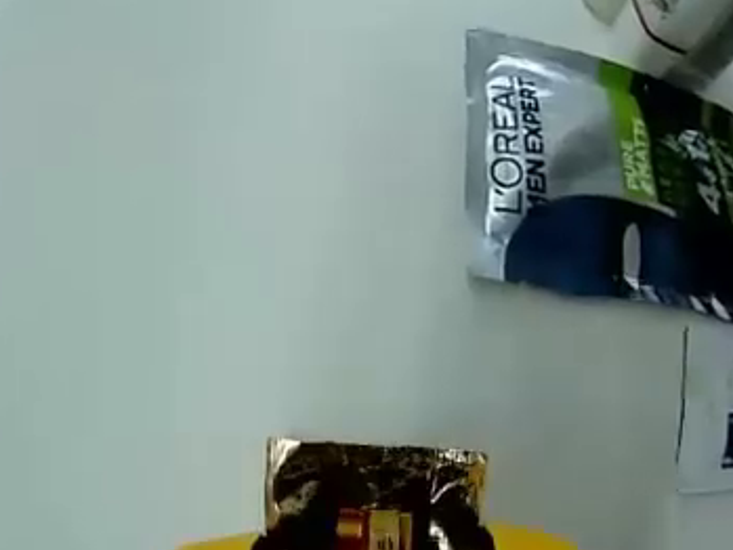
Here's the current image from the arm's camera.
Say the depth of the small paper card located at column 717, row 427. 12.6 cm.
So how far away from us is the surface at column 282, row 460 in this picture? 11.5 cm.
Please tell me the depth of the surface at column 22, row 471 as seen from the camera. 11.8 cm.
